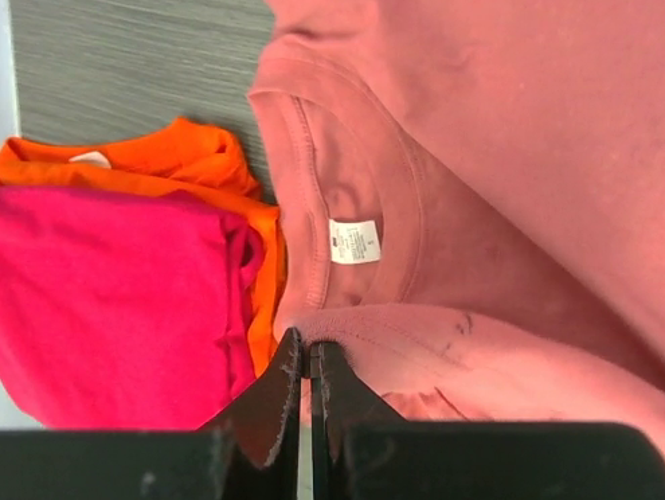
<question>Which is closer: the folded crimson tee at (x=94, y=305), point (x=435, y=7)?</question>
<answer>point (x=435, y=7)</answer>
<question>Which is closer: point (x=430, y=354), the orange folded cloth at (x=161, y=163)?</question>
<answer>point (x=430, y=354)</answer>
<question>Which is closer: point (x=547, y=410), point (x=130, y=317)?</question>
<answer>point (x=547, y=410)</answer>
<question>Which is closer: point (x=433, y=88), point (x=204, y=113)?</question>
<answer>point (x=433, y=88)</answer>
<question>How much distance lies between point (x=430, y=354) and the orange folded cloth at (x=161, y=163), point to point? In millimetres, please.</question>
<answer>229</answer>
<question>Tell me how far into the scene point (x=332, y=14) sits, measured from the camera. In millimetres, please.</question>
<answer>272</answer>
